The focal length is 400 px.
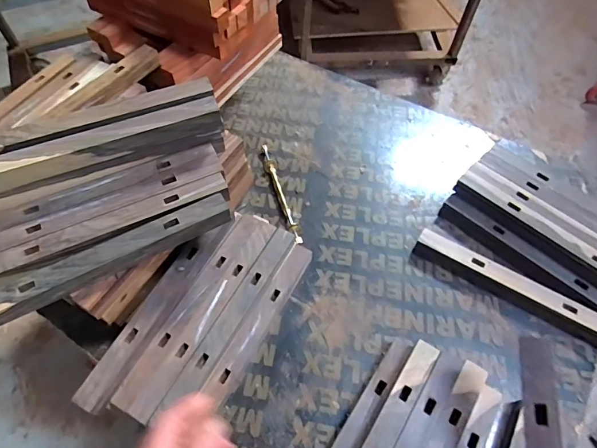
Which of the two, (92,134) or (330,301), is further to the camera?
(330,301)

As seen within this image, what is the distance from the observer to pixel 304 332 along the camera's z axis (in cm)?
61.1

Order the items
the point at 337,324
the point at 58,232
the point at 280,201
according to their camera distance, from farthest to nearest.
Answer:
the point at 280,201, the point at 337,324, the point at 58,232

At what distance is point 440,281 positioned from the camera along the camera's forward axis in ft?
2.202

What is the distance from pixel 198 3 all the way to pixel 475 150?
1.905 ft

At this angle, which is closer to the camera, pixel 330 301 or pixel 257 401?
pixel 257 401

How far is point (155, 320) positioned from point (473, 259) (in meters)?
0.492

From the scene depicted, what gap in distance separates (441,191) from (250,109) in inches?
16.96

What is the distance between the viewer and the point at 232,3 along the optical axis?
69.5 cm

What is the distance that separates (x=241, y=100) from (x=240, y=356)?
566mm

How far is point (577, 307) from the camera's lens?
2.047 ft

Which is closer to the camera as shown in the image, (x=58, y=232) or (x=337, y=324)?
(x=58, y=232)

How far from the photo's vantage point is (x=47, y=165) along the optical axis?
19.78 inches

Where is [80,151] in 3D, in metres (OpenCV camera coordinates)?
(-0.277, -0.092, 0.495)

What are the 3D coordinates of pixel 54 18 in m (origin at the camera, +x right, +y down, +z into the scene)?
(-1.365, -1.149, 2.164)

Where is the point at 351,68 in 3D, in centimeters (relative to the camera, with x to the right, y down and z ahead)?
(24.9, -73.8, 193.4)

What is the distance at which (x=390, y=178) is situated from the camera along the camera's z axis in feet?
2.562

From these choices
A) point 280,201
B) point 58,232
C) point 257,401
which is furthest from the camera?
point 280,201

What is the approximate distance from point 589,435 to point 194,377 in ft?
4.154

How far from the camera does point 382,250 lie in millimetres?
695

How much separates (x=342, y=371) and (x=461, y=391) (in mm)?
155

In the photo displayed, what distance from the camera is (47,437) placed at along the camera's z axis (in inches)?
45.36

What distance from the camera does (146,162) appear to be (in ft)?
1.816
